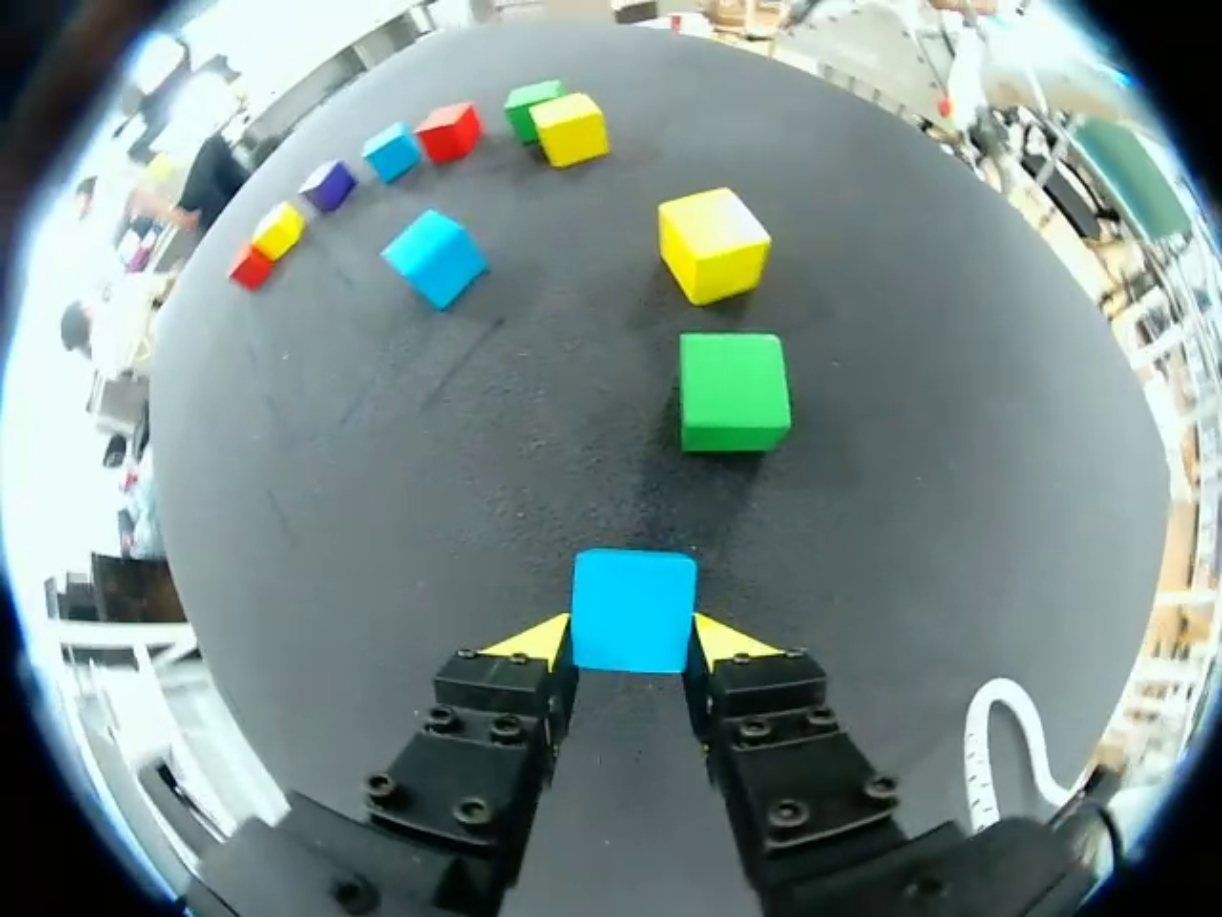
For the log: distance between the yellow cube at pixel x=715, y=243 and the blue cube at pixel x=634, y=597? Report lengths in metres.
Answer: 0.116 m
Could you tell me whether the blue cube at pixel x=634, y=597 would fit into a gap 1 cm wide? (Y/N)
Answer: N
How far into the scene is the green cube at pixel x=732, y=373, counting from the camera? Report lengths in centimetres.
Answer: 11.3 cm
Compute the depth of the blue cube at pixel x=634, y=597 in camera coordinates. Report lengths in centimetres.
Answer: 9.8 cm
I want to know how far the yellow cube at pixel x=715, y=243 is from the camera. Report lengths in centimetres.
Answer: 12.2 cm
